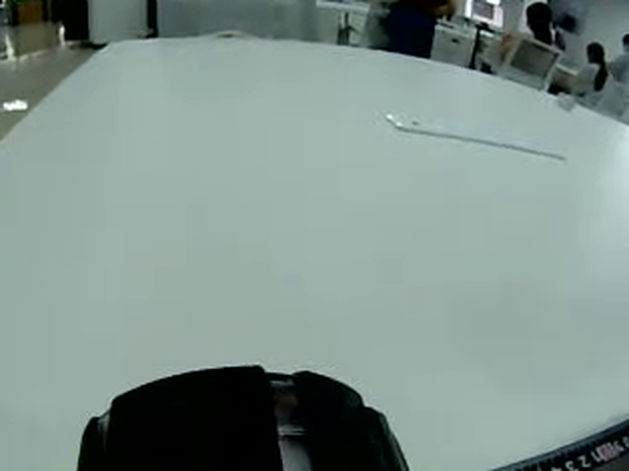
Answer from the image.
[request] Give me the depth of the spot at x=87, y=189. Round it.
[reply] 29 cm
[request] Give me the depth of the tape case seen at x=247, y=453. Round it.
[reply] 7 cm
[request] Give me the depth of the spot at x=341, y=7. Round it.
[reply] 301 cm
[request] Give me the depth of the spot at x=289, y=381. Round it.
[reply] 8 cm
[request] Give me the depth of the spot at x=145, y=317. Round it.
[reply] 20 cm
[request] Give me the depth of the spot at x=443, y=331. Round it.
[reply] 23 cm
